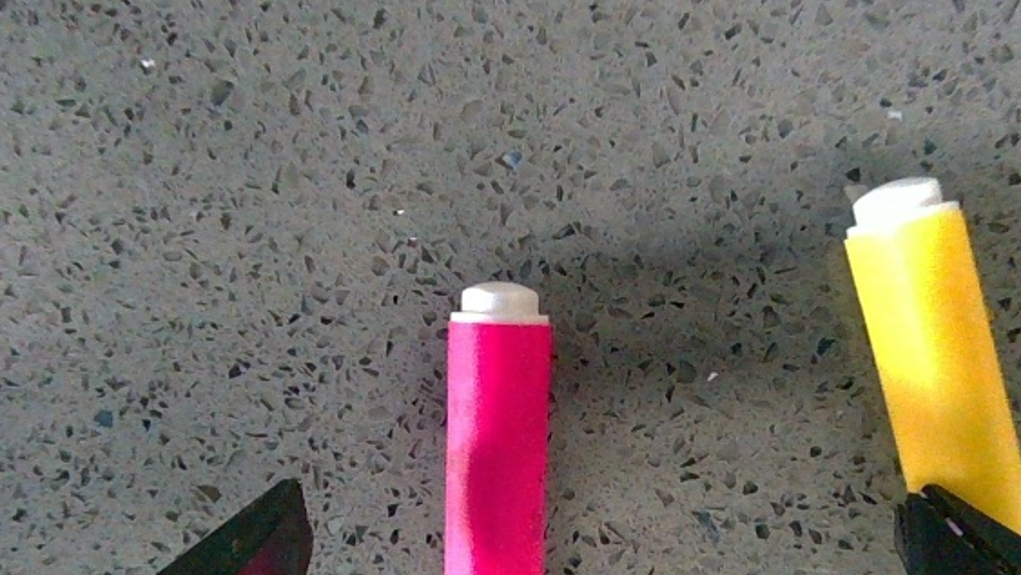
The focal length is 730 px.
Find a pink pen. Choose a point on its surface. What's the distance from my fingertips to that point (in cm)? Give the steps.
Where the fingertips would meet: pixel (588, 505), depth ~ 10.0 cm
Pink pen: pixel (501, 334), depth ~ 10.3 cm
Ahead = object depth - fingertip depth = 10.3 - 10.0 = 0.3 cm
Right of the fingertips ~ -1.2 cm
Down from the fingertips ~ -2.4 cm
Straight-line distance = sqrt(ahead**2 + right**2 + down**2) = sqrt(0.3**2 + (-1.2)**2 + (-2.4)**2) = 2.7 cm
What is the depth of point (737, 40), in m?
0.107
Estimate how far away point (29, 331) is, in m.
0.128
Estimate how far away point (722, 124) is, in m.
0.108
